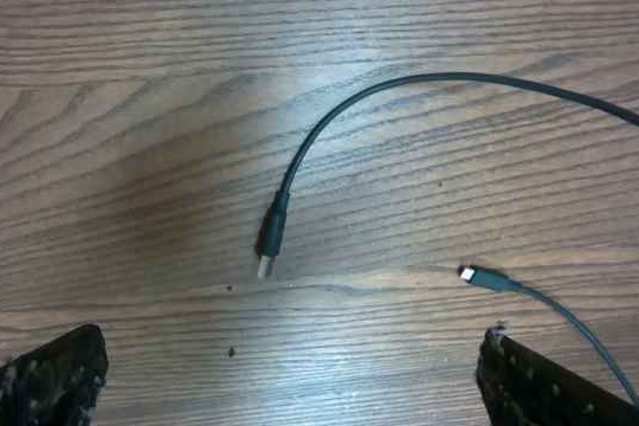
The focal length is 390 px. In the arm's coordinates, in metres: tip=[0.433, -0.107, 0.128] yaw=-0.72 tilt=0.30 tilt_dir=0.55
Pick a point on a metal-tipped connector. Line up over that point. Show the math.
Metal-tipped connector: at (268, 260)
Spot straight below the gripper: (275, 234)
Gap right in the image ≈ -0.005 m
Gap up in the image ≈ -0.017 m
Image right, in the arm's axes = (cos(yaw), sin(yaw)) = (cos(-0.72), sin(-0.72)) = (0.752, -0.659)
Image up, in the arm's axes = (-sin(yaw), cos(yaw)) = (0.659, 0.752)
Move = gap right * image right + gap up * image up = -0.005 * (0.752, -0.659) + (-0.017) * (0.659, 0.752) = (-0.015, -0.009) m
Goal = tip + move = (0.433, -0.107) + (-0.015, -0.009) = (0.418, -0.116) m
Distance to move = sqrt((-0.015)^2 + (-0.009)^2) = 0.017 m
Already lined up (within 0.02 m)? 0.017 < 0.02, so yes
